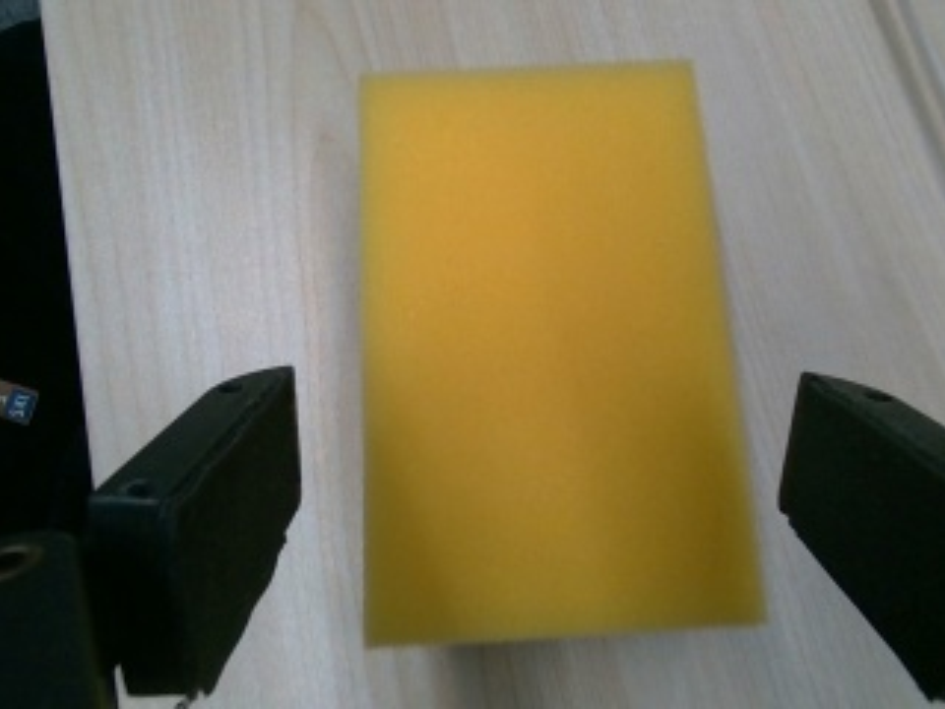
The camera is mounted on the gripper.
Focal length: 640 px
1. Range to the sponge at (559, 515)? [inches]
4.5 inches
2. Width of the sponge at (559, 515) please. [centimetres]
6.7 centimetres
